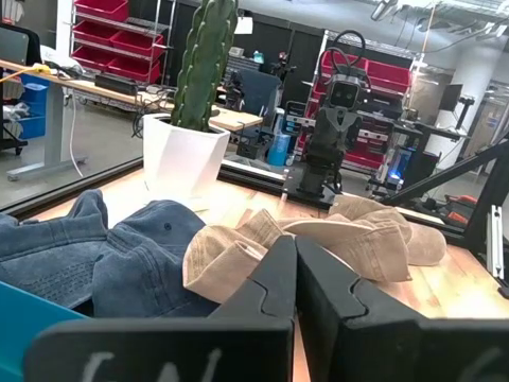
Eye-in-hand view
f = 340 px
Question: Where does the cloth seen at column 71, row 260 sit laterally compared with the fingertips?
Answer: Left 19.1 centimetres

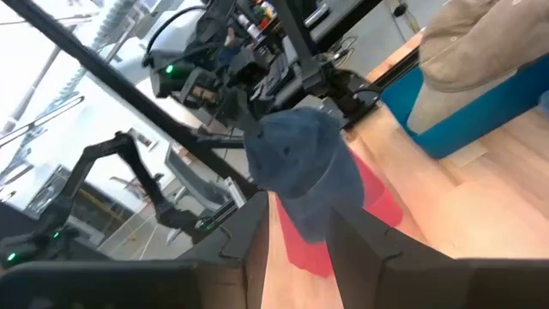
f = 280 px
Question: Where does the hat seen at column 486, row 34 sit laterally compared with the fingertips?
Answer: Right 25.8 centimetres

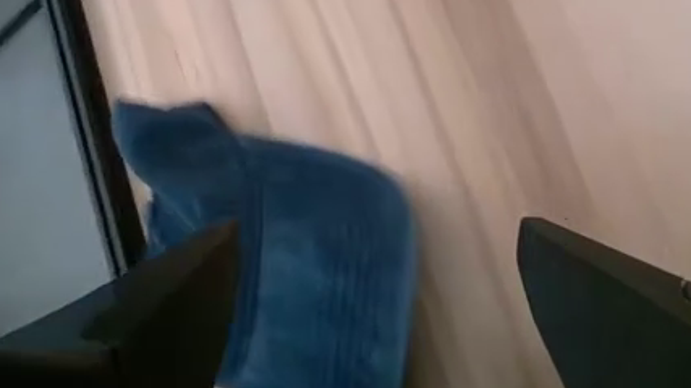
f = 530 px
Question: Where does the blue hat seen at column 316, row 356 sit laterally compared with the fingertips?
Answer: Left 2.0 centimetres

